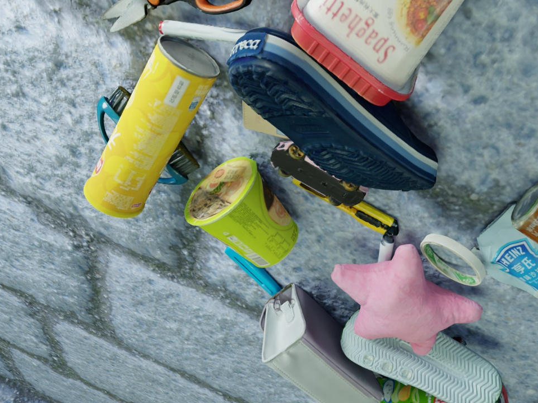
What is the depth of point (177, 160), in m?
0.628
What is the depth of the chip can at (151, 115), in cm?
58.1
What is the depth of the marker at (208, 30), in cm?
51.8
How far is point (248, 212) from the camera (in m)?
0.622
